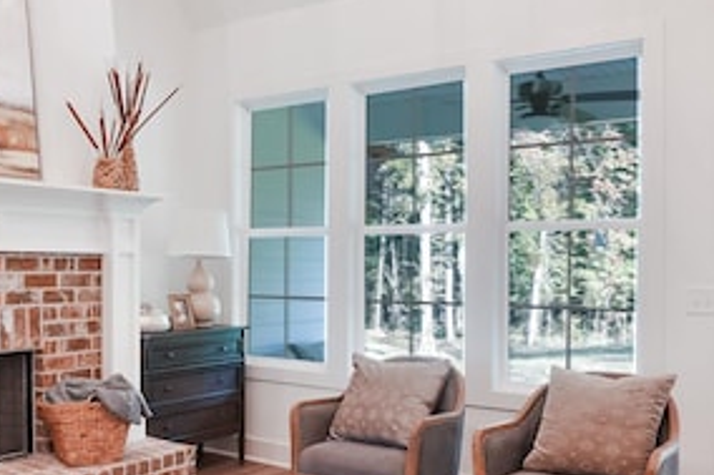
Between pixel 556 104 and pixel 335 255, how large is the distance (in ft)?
5.13

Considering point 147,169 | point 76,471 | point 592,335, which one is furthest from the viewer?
point 147,169

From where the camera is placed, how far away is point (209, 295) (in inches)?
200

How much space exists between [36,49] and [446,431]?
256 cm

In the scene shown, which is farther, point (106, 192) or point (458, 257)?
point (458, 257)

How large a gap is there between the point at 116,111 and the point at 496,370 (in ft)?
7.90

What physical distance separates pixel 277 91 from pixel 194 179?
2.72 ft

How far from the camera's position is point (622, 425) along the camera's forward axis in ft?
10.6

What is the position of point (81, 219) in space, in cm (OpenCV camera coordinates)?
(-133, -8, 384)

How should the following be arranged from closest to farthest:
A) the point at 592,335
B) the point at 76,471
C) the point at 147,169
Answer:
the point at 76,471, the point at 592,335, the point at 147,169

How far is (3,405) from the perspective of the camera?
3.66m

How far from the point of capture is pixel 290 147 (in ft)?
17.8

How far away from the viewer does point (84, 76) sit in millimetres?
3876

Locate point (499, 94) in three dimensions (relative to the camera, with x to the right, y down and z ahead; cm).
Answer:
(75, -76, 454)

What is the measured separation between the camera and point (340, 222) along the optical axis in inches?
200

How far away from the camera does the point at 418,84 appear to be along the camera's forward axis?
4.92 metres

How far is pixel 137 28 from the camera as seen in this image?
5.15 metres

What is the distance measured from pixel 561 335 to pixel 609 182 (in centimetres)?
82

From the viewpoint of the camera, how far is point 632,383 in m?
3.37

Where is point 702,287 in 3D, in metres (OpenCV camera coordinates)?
(1.56, 0.24, 3.88)

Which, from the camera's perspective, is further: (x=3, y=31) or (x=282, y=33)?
(x=282, y=33)

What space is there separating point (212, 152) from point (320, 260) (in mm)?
1071

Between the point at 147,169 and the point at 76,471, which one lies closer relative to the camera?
the point at 76,471
